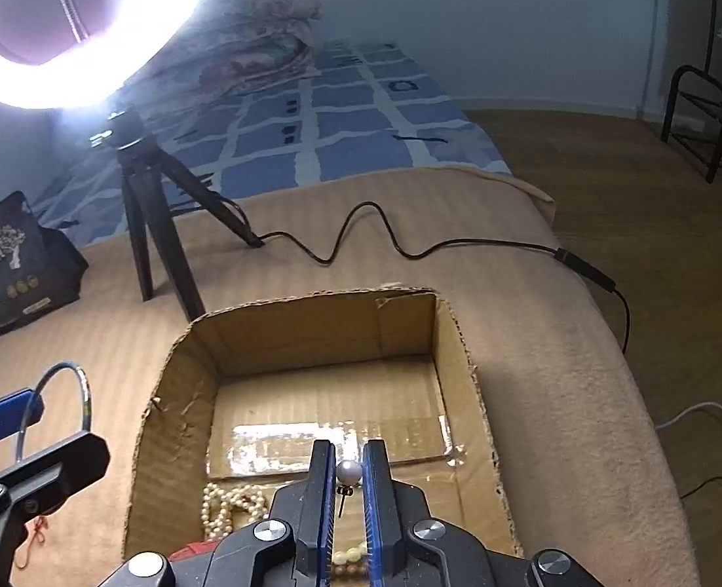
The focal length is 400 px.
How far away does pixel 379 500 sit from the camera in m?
0.083

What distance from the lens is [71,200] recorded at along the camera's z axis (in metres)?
0.652

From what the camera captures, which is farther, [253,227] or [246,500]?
[253,227]

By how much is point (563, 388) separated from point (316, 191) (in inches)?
13.16

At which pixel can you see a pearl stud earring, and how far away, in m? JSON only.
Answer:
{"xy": [348, 473], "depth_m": 0.129}

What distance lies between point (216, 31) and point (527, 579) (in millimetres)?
1060

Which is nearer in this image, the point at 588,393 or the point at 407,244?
the point at 588,393

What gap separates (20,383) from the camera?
31.2cm

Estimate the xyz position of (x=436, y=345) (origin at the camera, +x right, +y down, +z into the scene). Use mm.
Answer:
(48, 33, 253)

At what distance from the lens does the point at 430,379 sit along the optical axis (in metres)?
0.255

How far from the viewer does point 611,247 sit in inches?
32.72

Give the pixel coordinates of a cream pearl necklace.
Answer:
(226,512)

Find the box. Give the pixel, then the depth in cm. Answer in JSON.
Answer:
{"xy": [173, 397], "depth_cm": 22.0}

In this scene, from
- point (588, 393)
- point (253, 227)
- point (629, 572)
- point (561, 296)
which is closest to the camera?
point (629, 572)

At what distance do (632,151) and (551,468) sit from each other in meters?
1.470

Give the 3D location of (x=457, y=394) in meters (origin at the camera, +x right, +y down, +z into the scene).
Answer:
(0.053, 0.054, 0.211)

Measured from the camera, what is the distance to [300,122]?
2.227 feet

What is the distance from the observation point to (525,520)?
190 mm

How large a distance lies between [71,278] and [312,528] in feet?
1.521

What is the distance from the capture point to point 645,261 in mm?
788
